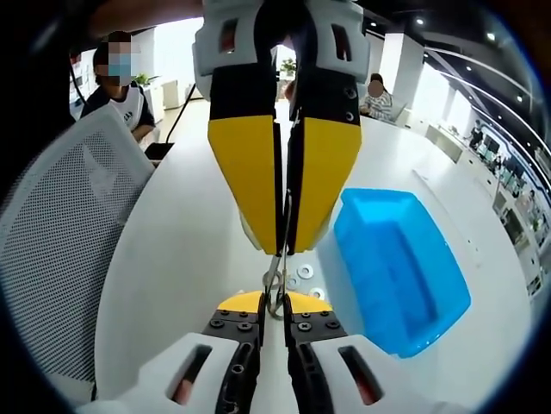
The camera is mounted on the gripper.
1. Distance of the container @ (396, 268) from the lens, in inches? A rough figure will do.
7
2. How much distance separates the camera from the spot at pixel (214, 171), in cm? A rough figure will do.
27
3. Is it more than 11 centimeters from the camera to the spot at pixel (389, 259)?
Yes
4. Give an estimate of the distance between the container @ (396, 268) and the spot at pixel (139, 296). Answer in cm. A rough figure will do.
27
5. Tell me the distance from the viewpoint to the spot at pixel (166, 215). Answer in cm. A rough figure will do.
20
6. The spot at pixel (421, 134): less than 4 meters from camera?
Yes
